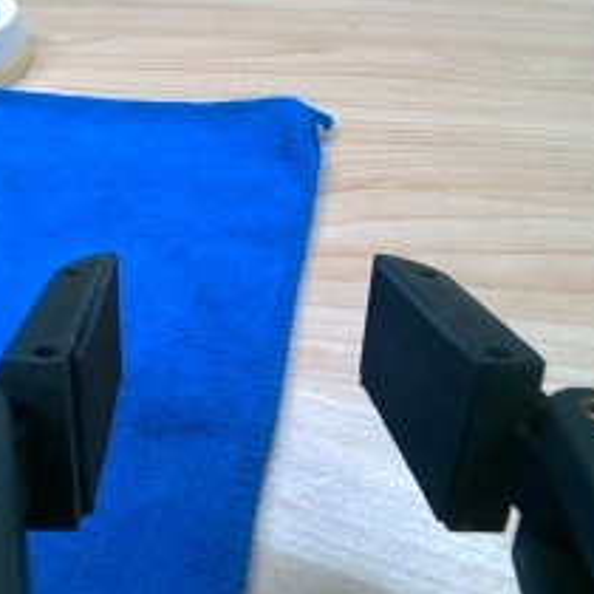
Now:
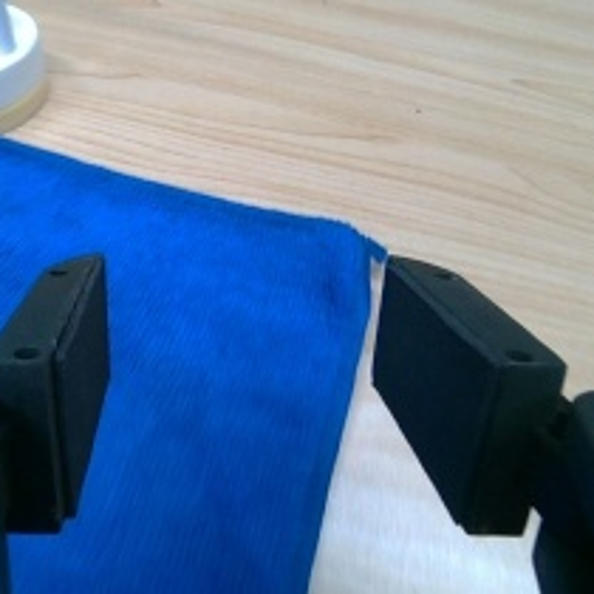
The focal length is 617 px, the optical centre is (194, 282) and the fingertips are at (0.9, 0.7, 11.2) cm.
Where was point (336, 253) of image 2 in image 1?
[286, 119]
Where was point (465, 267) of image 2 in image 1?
[401, 125]
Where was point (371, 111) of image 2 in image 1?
[312, 32]
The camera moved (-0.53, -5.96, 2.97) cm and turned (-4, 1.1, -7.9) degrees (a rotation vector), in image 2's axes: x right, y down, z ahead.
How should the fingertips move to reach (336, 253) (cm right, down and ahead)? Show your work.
Same point in image 1: (286, 119)
Lens distortion: small
With the camera's turn undone = (286, 119) rotated by (4, -1.1, 7.9) degrees = (301, 86)
Disparity in y = 86 - 253 = -167 px
Pixels from centre = 86 - 282 = -196 px
Depth = (focal length × move down - pixels from centre × move ahead) / disparity = (617 × (-5.96) - (-196) × 2.97) / (-167) = (-3677.32 - (-582.12)) / (-167) = -3095.2 / (-167) = 18.5 cm
Right of the camera = (x - centre x) × depth / focal length = (336 - 194) × 18.5 / 617 = 4.3 cm
Down from the camera = (y - centre y) × depth / focal length = (253 - 282) × 18.5 / 617 = -0.9 cm
Offset = (right, down, depth) - fingertips = (4.3, -0.9, 18.5) - (0.9, 0.7, 11.2) = (3.4, -1.6, 7.3) cm
Would closing now pinch that exact spot? no
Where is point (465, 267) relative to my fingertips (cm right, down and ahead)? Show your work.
Same point in image 1: (401, 125)
Lens distortion: small
With the camera's turn undone = (401, 125) rotated by (4, -1.1, 7.9) degrees = (414, 109)
Disparity in y = 109 - 267 = -158 px
Pixels from centre = 109 - 282 = -173 px
Depth = (focal length × move down - pixels from centre × move ahead) / disparity = (617 × (-5.96) - (-173) × 2.97) / (-158) = (-3677.32 - (-513.81)) / (-158) = -3163.51 / (-158) = 20.0 cm
Right of the camera = (x - centre x) × depth / focal length = (465 - 194) × 20.0 / 617 = 8.8 cm
Down from the camera = (y - centre y) × depth / focal length = (267 - 282) × 20.0 / 617 = -0.5 cm
Offset = (right, down, depth) - fingertips = (8.8, -0.5, 20.0) - (0.9, 0.7, 11.2) = (7.9, -1.2, 8.8) cm
Would closing now pinch that exact spot? no
